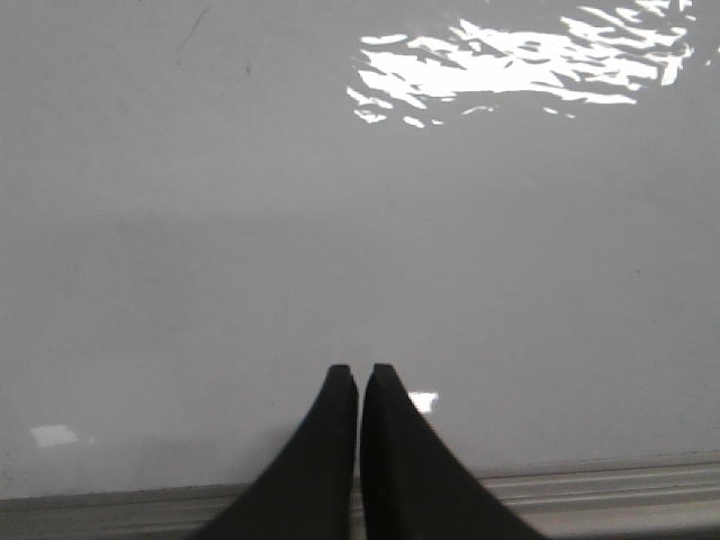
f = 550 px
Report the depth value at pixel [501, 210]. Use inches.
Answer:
5.9 in
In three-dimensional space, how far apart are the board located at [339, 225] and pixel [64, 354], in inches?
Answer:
3.1 in
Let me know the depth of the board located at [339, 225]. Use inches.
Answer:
5.9 in
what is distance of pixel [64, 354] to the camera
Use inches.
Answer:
5.7 in
